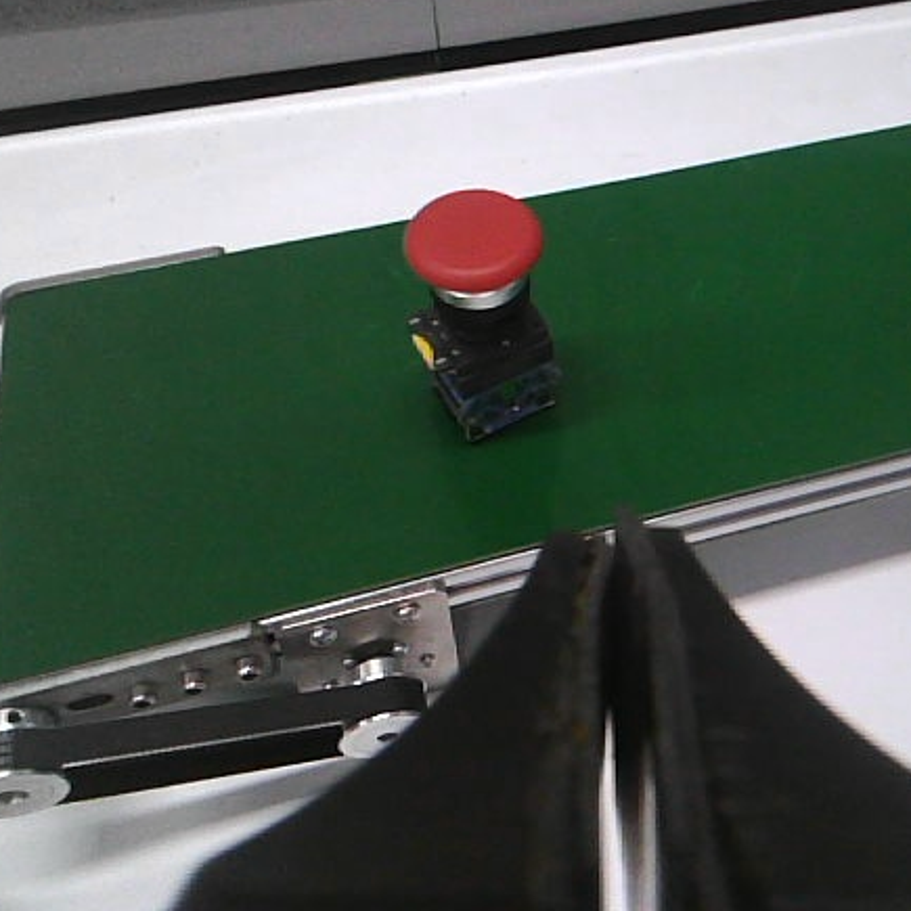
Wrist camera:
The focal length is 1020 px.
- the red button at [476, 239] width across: 4 cm.
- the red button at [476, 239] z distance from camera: 28 cm.
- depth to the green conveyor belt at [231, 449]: 33 cm.
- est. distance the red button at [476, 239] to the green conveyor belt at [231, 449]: 11 cm.
